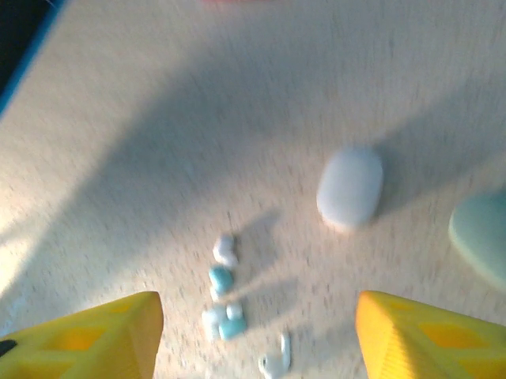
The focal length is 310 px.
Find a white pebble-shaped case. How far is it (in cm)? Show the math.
Pixel: (349, 187)
Edge pixels: (338, 228), (362, 146)
Apparent size = √((362 − 338)² + (228 − 146)²) = 85 px
True size ≈ 6.1 cm
Depth = focal length × true size / apparent size = 310 × 6.1 / 85 = 22.2 cm
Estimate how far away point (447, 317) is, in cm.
7.1
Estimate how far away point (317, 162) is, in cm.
25.5
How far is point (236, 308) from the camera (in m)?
0.234
